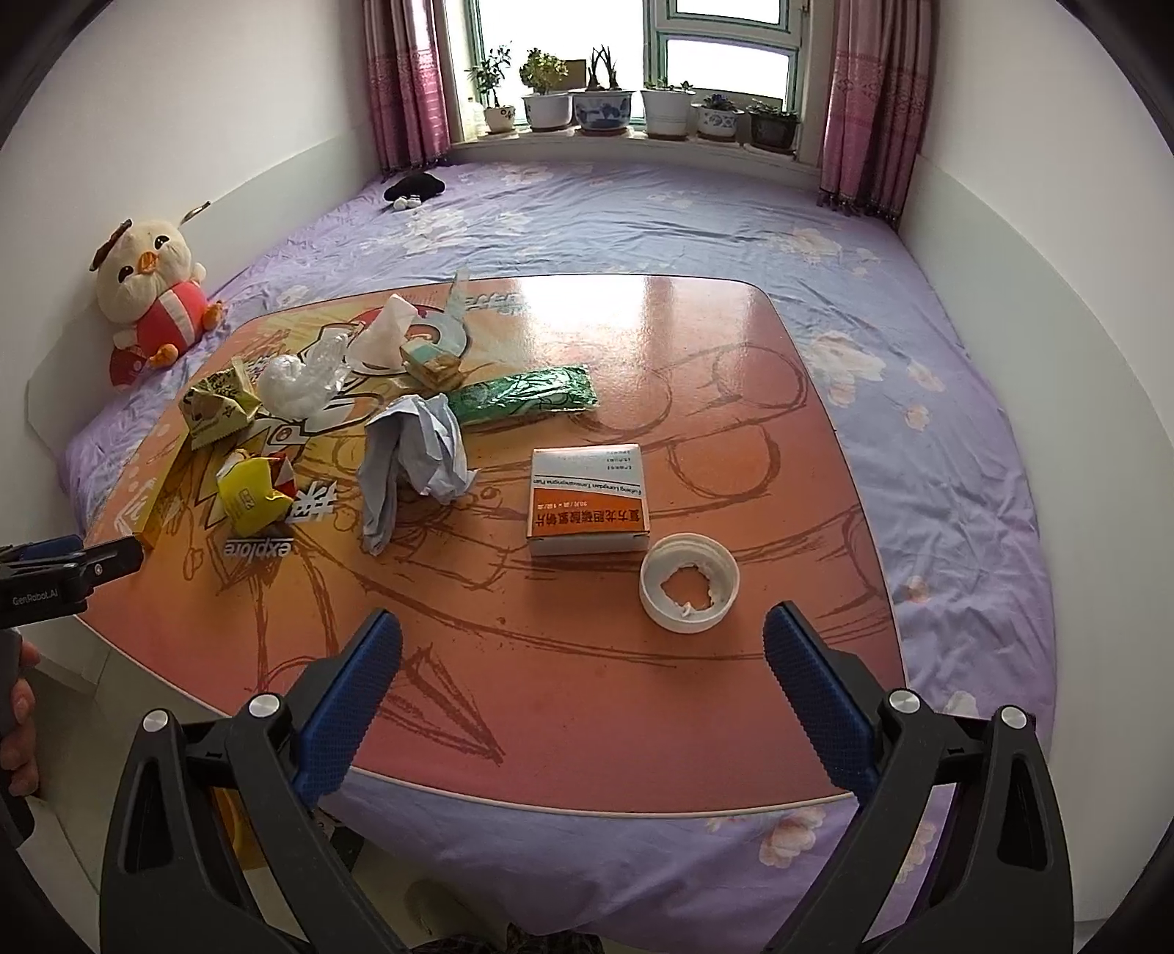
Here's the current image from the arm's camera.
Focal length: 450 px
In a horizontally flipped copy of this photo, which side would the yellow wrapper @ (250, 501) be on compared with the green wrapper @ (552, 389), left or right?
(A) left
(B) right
B
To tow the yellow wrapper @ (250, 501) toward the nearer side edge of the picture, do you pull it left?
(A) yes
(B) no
A
